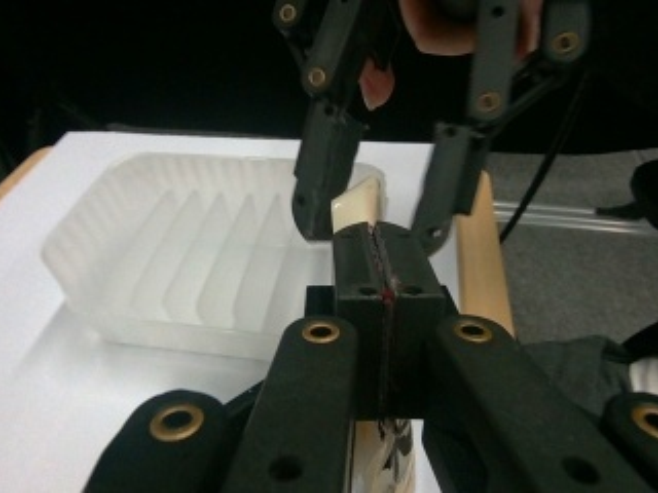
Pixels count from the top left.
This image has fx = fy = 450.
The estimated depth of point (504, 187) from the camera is 1.41 meters.
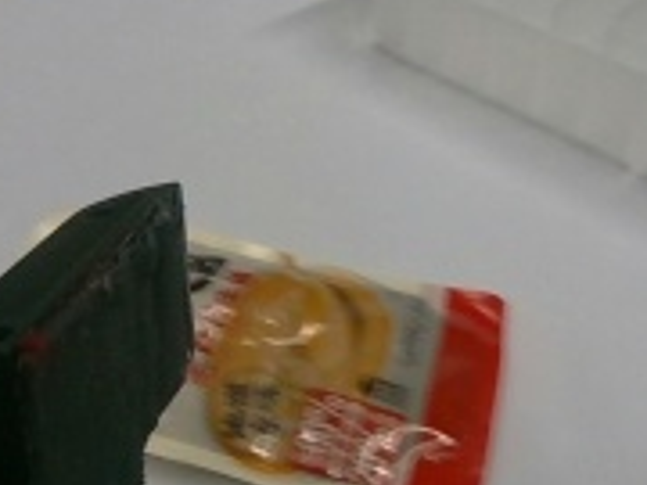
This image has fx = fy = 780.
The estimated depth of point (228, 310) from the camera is 0.25 meters.
